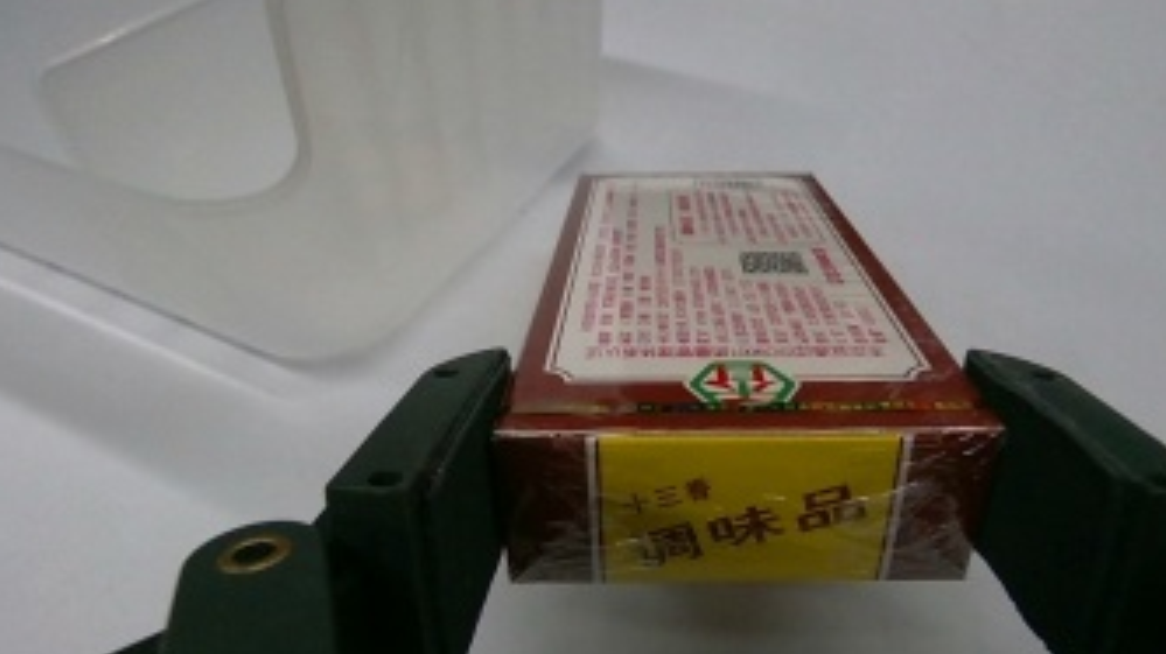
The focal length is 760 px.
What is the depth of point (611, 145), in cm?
24.1
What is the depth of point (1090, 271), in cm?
19.7
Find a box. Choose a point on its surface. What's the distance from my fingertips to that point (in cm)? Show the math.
Where the fingertips would meet: at (727, 418), depth ~ 11.2 cm
Box: at (747, 435), depth ~ 8.1 cm
Forward = object depth - fingertip depth = 8.1 - 11.2 = -3.1 cm
Right of the fingertips ~ 0.0 cm
Down from the fingertips ~ 0.0 cm
Distance = sqrt(forward**2 + right**2 + down**2) = sqrt((-3.1)**2 + 0.0**2 + 0.0**2) = 3.1 cm
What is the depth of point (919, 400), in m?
0.086
